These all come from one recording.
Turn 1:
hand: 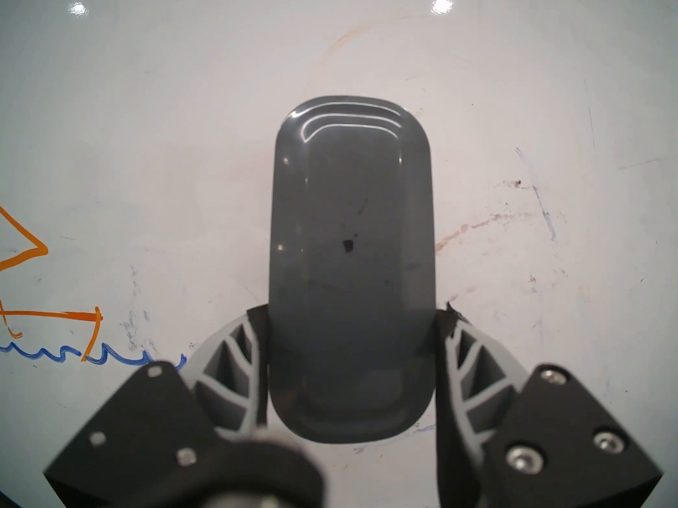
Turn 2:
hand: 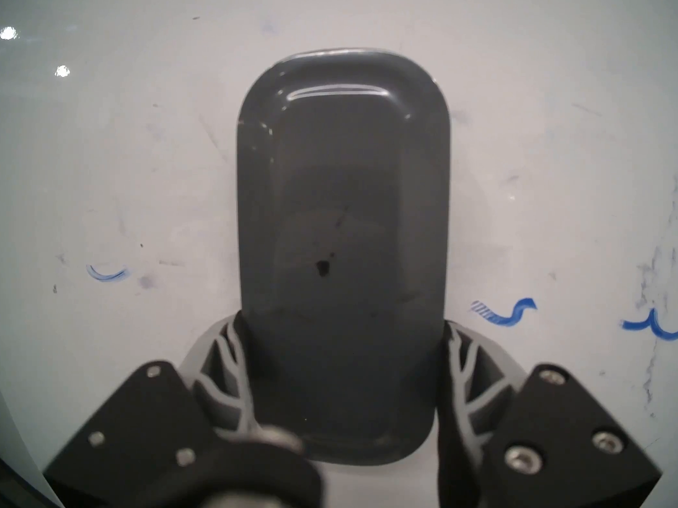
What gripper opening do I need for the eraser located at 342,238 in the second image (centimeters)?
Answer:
~6.1 centimetres
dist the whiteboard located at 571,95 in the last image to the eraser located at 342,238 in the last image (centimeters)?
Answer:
~8.6 centimetres
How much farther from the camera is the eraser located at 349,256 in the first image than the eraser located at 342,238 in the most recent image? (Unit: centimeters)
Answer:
2.2 centimetres
